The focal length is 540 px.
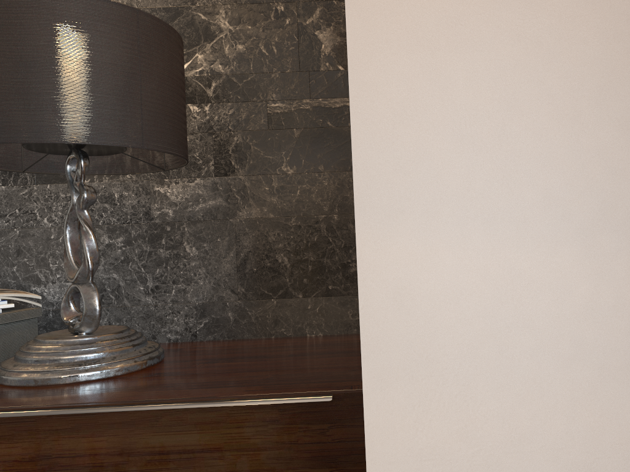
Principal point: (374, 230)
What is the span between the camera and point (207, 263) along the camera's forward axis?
185 centimetres

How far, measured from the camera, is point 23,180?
1840mm

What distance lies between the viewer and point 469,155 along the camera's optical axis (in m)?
0.91

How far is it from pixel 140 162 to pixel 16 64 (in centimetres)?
60

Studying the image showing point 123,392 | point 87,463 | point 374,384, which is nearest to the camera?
point 374,384

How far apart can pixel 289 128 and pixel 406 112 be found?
3.38 feet

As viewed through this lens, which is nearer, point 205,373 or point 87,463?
point 87,463

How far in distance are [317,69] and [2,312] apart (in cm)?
122

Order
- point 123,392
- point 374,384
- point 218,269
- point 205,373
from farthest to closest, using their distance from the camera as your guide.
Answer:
point 218,269 > point 205,373 > point 123,392 > point 374,384

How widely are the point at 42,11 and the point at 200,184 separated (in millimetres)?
716

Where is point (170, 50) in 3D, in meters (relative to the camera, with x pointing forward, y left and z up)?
(1.48, 0.56, 0.49)

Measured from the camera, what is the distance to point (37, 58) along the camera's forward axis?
4.07 feet

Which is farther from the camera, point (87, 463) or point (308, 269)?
point (308, 269)

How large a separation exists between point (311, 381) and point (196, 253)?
31.8 inches

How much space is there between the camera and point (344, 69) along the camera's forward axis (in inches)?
73.3

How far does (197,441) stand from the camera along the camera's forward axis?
3.73 feet

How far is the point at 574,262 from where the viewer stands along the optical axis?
92 cm

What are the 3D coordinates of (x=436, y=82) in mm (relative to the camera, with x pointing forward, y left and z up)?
(904, -104, 248)

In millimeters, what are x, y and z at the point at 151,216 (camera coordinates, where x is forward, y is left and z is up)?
(1844, 759, 50)

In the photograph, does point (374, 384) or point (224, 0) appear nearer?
point (374, 384)

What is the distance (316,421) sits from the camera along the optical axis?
1142mm

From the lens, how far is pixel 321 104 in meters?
1.86

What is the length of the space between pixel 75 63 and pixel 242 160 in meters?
0.65
